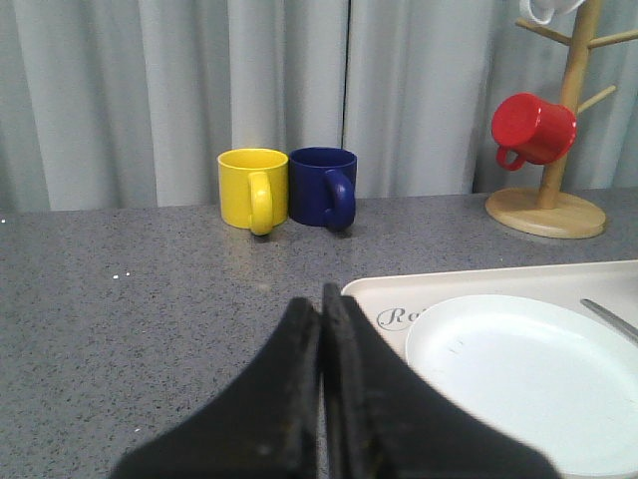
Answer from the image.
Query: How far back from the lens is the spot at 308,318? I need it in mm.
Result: Somewhere near 106 mm.
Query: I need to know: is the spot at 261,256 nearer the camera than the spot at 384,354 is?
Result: No.
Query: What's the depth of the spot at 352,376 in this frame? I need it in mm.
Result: About 83 mm from the camera.
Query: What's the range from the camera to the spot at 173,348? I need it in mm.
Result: The depth is 404 mm.
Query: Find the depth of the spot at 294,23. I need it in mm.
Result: Roughly 630 mm from the viewpoint.
